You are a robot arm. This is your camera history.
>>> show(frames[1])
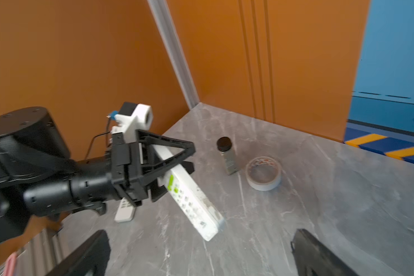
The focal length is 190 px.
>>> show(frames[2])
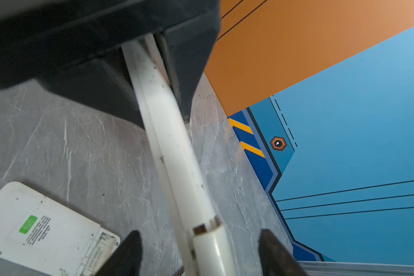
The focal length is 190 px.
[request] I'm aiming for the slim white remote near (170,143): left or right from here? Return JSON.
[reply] {"answer": "left"}
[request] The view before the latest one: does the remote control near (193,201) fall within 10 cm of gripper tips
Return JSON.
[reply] {"answer": false}
